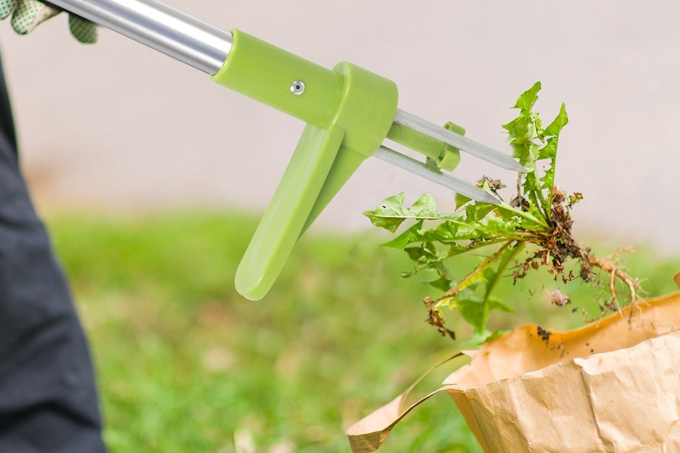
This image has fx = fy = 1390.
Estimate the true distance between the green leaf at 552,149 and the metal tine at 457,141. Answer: 6.8 cm
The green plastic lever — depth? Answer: 91.0 cm
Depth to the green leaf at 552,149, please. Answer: 93.8 cm
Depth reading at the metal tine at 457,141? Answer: 91.9 cm
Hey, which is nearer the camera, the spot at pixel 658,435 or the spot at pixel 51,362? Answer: the spot at pixel 658,435
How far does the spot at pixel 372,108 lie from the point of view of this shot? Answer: 91.0 cm
